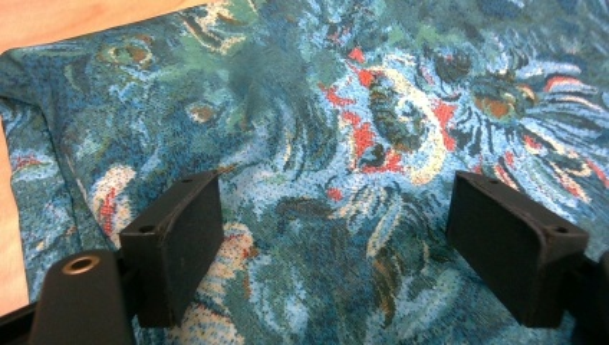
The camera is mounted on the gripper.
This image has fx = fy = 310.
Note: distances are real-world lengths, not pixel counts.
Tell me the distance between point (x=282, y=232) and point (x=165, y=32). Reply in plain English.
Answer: Roughly 9.3 cm in a straight line.
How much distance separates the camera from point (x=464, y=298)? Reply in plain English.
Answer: Around 10.0 cm.
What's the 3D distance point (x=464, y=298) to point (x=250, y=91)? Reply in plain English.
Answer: About 10.6 cm, straight-line.
